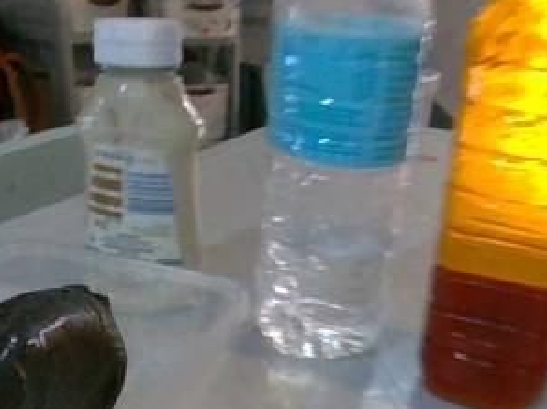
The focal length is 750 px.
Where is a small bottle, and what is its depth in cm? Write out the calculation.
Location: (136, 125)
Edges: (139, 19), (139, 259)
Span in pixels = 259 - 19 = 240 px
Real span ~ 11.2 cm
Distance = focal length * real span / span in pixels = 750 * 11.2 / 240 = 35.0 cm
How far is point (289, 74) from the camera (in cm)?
30.3
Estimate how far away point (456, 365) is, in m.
0.315
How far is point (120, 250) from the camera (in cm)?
36.5
